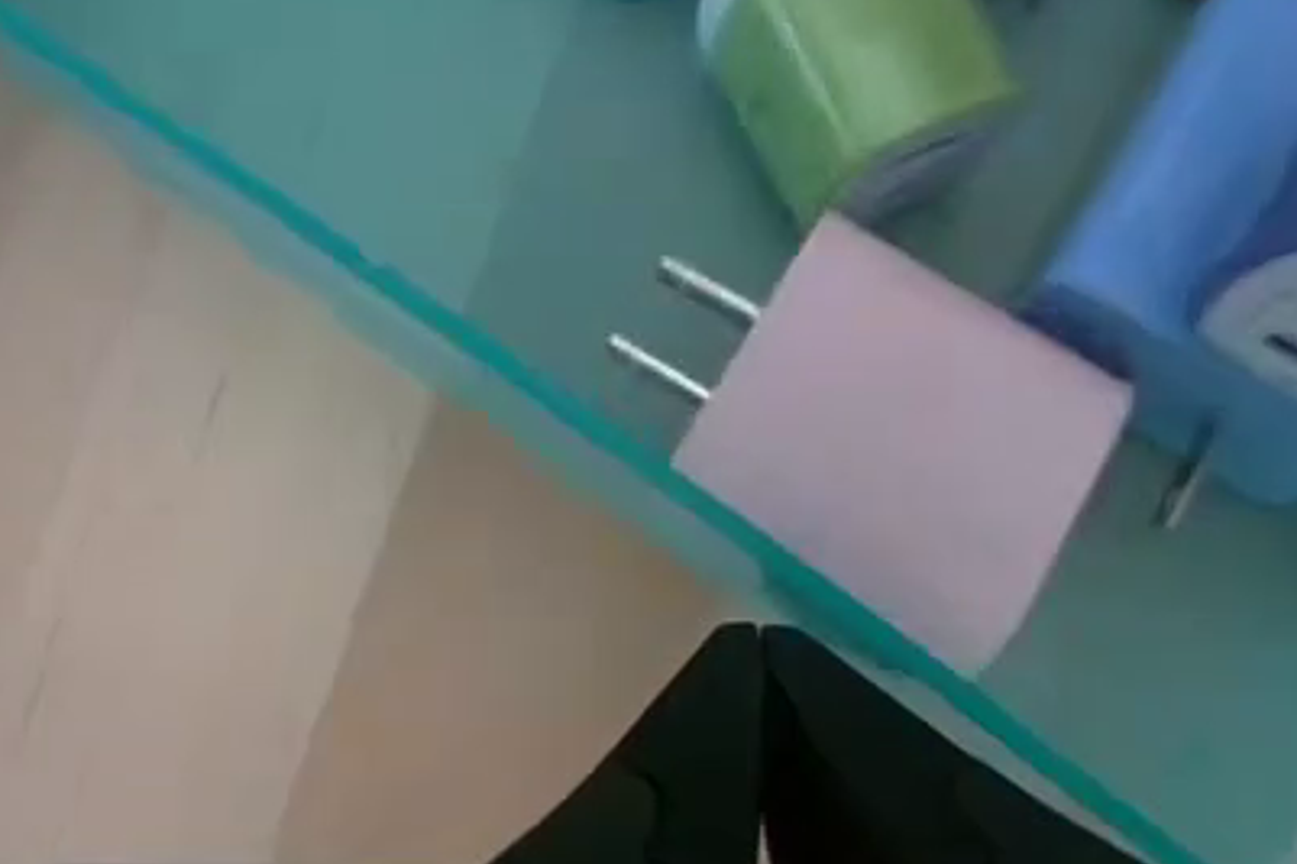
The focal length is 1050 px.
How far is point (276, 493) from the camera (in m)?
0.147
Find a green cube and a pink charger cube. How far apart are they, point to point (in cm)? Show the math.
Green cube: at (855, 40), depth: about 12.9 cm
Pink charger cube: at (923, 435), depth: about 11.4 cm
Offset across the image: about 5.0 cm
Depth offset = 12.9 - 11.4 = 1.5 cm
Straight-line distance = sqrt(offset across the image^2 + depth offset^2) = sqrt(5.0^2 + 1.5^2) = 5.2 cm
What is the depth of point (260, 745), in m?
0.140
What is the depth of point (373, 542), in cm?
14.6
